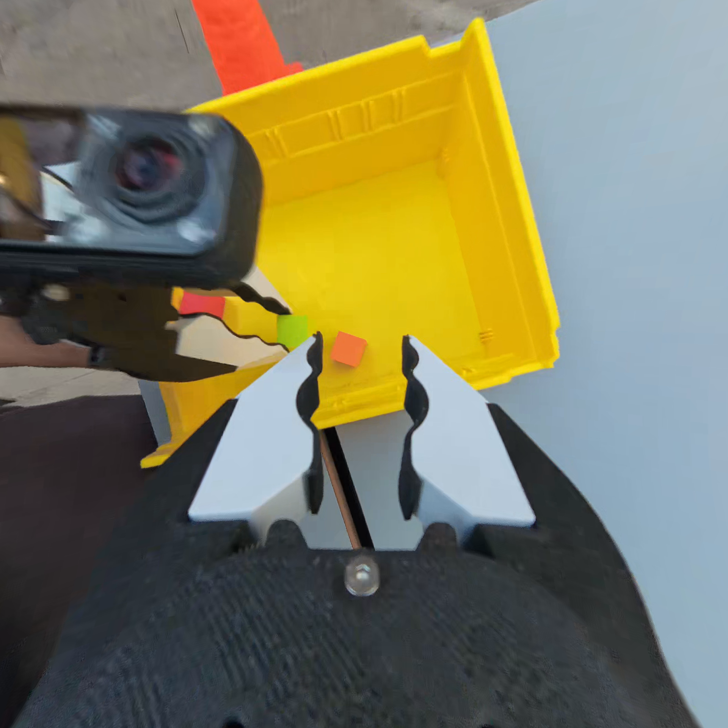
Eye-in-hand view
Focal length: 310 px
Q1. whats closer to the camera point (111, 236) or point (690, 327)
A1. Point (111, 236) is closer to the camera.

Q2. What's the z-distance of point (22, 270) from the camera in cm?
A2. 8.1 centimetres, roughly.

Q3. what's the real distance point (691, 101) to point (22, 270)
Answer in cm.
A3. roughly 46.8 centimetres

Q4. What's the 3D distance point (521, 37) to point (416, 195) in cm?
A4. About 16.9 centimetres, straight-line.

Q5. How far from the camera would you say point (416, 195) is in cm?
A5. Somewhere near 28.3 centimetres.

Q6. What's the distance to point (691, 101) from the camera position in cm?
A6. It's roughly 26.7 centimetres from the lens.

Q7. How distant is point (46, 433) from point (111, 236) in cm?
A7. Best guess: 34.0 centimetres.

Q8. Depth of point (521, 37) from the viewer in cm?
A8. I'd estimate 27.8 centimetres.

